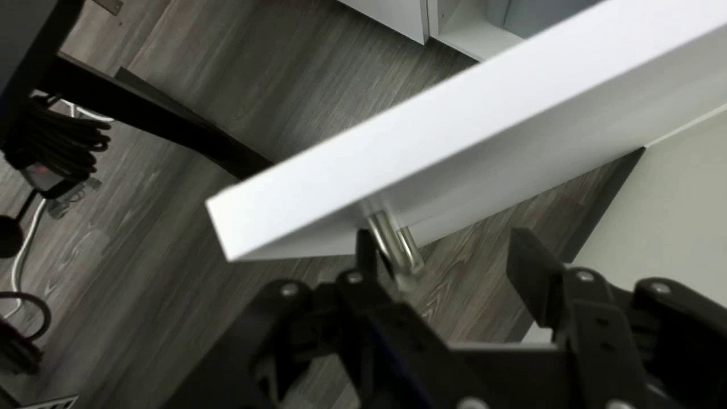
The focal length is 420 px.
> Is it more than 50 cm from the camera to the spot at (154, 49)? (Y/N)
Y
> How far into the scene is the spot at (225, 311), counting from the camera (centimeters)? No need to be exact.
roughly 104 cm
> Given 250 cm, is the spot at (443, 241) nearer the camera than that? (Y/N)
Y
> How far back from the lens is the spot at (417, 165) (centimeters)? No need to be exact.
roughly 8 cm
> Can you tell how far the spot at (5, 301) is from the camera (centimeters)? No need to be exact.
roughly 111 cm
